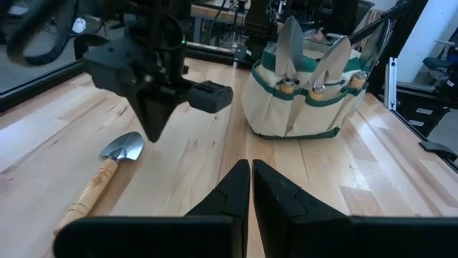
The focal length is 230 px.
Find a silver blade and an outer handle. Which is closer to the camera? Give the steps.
Silver blade: pixel (124, 147), depth ≈ 31.4 cm
Outer handle: pixel (81, 206), depth ≈ 23.0 cm
Compare the depths: 23.0 < 31.4
Closer: outer handle
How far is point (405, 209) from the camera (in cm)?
31.5
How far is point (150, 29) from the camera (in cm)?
21.8
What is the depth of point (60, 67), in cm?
48.1
